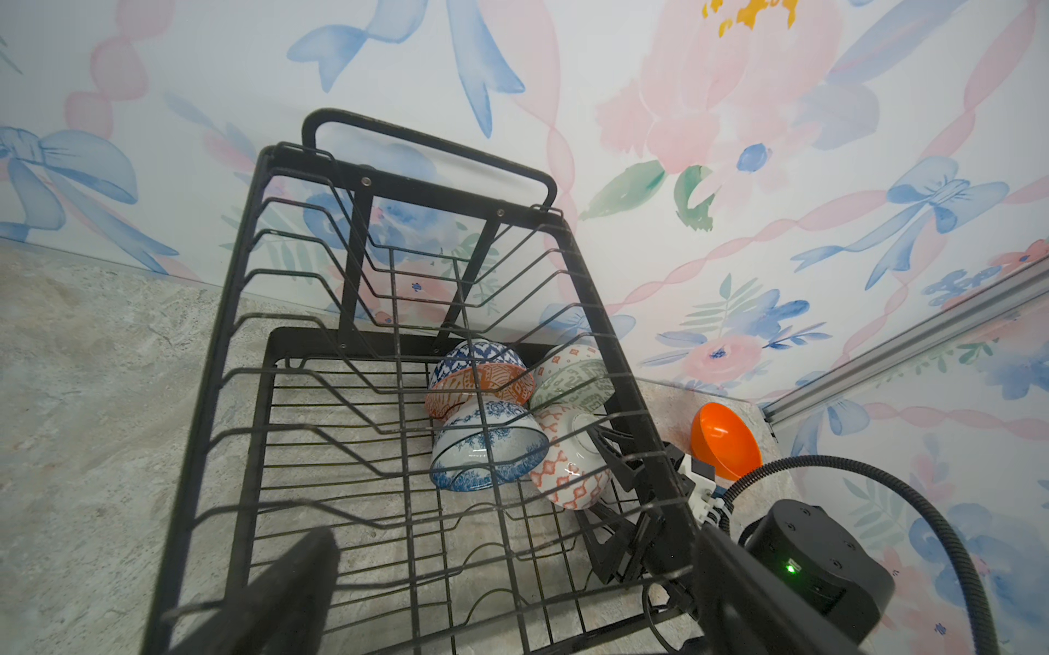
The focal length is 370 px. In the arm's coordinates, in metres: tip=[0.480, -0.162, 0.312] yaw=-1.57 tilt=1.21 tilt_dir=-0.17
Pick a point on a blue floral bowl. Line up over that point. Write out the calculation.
Blue floral bowl: pixel (460, 428)
Going straight down, the gripper lands at: (364, 634)
Gap right in the picture ≈ 0.041 m
Gap up in the picture ≈ 0.138 m
Picture right, in the arm's axes = (cos(yaw), sin(yaw)) = (cos(-1.57), sin(-1.57)) = (0.001, -1.000)
Picture up, in the arm's axes = (-sin(yaw), cos(yaw)) = (1.000, 0.001)
Move = gap right × picture right + gap up × picture up = 0.041 × (0.001, -1.000) + 0.138 × (1.000, 0.001) = (0.138, -0.041) m
New position = tip + move = (0.480, -0.162) + (0.138, -0.041) = (0.618, -0.203) m
Distance to move = √(0.138² + (-0.041)²) = 0.144 m
Lined up to begin with (within 0.02 m)? 0.144 ≥ 0.02, so no
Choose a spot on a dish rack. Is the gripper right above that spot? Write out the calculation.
Dish rack: pixel (307, 471)
Going straight down, the gripper lands at: (364, 634)
Gap right in the picture ≈ -0.079 m
Gap up in the picture ≈ 0.111 m
Picture right, in the arm's axes = (cos(yaw), sin(yaw)) = (cos(-1.57), sin(-1.57)) = (0.001, -1.000)
Picture up, in the arm's axes = (-sin(yaw), cos(yaw)) = (1.000, 0.001)
Move = gap right × picture right + gap up × picture up = -0.079 × (0.001, -1.000) + 0.111 × (1.000, 0.001) = (0.111, 0.079) m
New position = tip + move = (0.480, -0.162) + (0.111, 0.079) = (0.591, -0.083) m
Distance to move = √(0.111² + 0.079²) = 0.136 m
Lined up (within 0.02 m)? 0.136 ≥ 0.02, so no
